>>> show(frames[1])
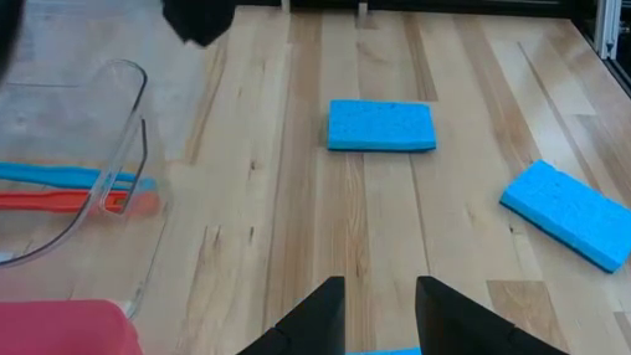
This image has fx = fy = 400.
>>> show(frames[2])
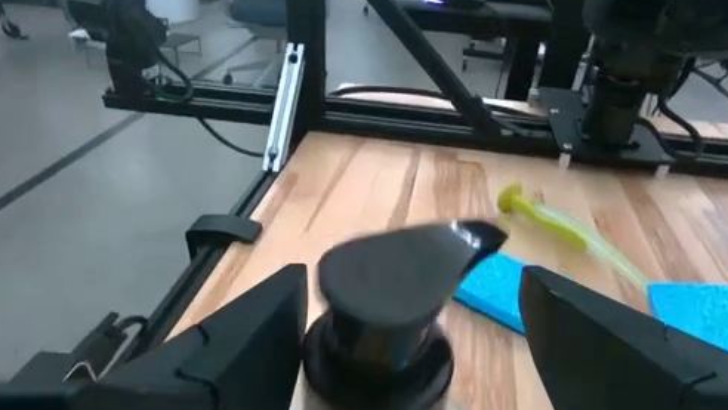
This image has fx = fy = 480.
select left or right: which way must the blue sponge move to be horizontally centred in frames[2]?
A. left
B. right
A
